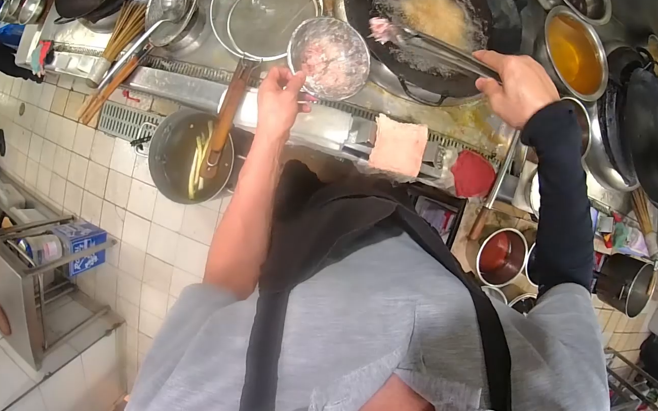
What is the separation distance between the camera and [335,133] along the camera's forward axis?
70.3 cm

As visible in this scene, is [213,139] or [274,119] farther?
[213,139]

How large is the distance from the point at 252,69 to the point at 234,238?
467mm

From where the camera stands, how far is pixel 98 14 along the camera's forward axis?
2.113 ft

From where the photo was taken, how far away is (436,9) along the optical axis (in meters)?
0.63

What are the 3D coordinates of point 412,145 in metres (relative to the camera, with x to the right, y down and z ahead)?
(0.199, -0.140, 0.715)

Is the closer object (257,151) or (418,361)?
(418,361)

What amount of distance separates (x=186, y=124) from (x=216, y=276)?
0.73 meters

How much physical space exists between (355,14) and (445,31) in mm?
224

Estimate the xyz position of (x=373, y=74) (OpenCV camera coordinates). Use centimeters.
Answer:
(12.0, -33.9, 75.8)

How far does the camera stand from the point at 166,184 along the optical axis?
0.98 meters

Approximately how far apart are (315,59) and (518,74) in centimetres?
40.5

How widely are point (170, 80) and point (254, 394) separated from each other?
0.81 meters

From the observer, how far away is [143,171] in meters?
1.51

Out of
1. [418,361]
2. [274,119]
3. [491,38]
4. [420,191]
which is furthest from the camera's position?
[420,191]

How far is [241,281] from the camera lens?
424 millimetres

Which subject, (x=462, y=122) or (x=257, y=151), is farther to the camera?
(x=462, y=122)

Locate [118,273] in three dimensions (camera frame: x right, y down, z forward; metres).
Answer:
(-1.265, 0.450, 1.554)

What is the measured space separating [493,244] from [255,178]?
734mm

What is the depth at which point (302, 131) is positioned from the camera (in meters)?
0.71

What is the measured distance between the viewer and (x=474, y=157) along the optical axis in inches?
28.65

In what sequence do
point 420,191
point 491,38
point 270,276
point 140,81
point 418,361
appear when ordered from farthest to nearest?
point 420,191 > point 140,81 > point 491,38 > point 270,276 > point 418,361

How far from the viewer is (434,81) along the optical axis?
67.2 centimetres
